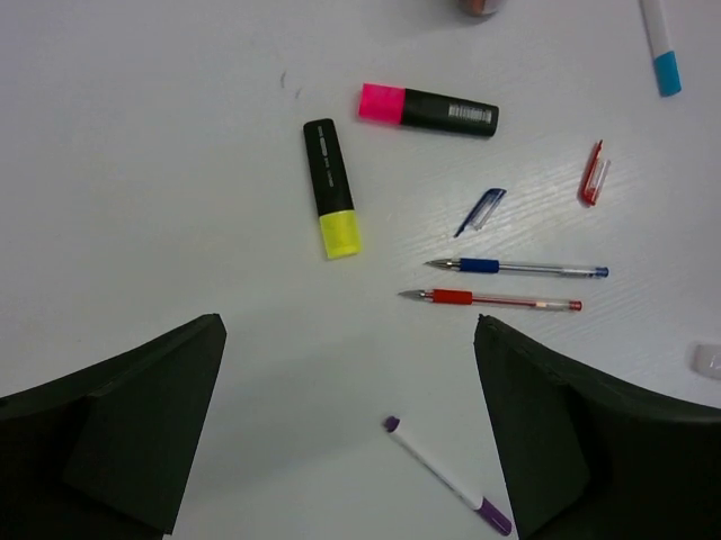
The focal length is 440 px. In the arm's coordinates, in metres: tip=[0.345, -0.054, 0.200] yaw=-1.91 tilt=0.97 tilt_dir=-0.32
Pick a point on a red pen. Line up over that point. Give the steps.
Red pen: pixel (434, 295)
Spot straight below the gripper: (362, 320)
Offset right in the image ≈ 0.054 m
Offset up in the image ≈ 0.019 m
Image right, in the arm's axes = (cos(yaw), sin(yaw)) = (cos(-1.91), sin(-1.91)) = (-0.333, -0.943)
Image up, in the arm's axes = (-sin(yaw), cos(yaw)) = (0.943, -0.333)
Move = offset right × image right + offset up × image up = 0.054 × (-0.333, -0.943) + 0.019 × (0.943, -0.333) = (0.000, -0.057) m
Goal = tip + move = (0.345, -0.054) + (0.000, -0.057) = (0.345, -0.111) m
Length of the move = √(0.000² + (-0.057)²) = 0.057 m
Already lined up (within 0.02 m)? 0.057 ≥ 0.02, so no
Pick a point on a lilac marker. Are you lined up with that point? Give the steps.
Lilac marker: pixel (477, 503)
Spot straight below the gripper: (362, 320)
Offset right in the image ≈ 0.084 m
Offset up in the image ≈ -0.137 m
Image right, in the arm's axes = (cos(yaw), sin(yaw)) = (cos(-1.91), sin(-1.91)) = (-0.333, -0.943)
Image up, in the arm's axes = (-sin(yaw), cos(yaw)) = (0.943, -0.333)
Move = offset right × image right + offset up × image up = 0.084 × (-0.333, -0.943) + (-0.137) × (0.943, -0.333) = (-0.157, -0.034) m
Goal = tip + move = (0.345, -0.054) + (-0.157, -0.034) = (0.188, -0.088) m
Length of the move = √((-0.157)² + (-0.034)²) = 0.161 m
Lined up (within 0.02 m)? 0.161 ≥ 0.02, so no
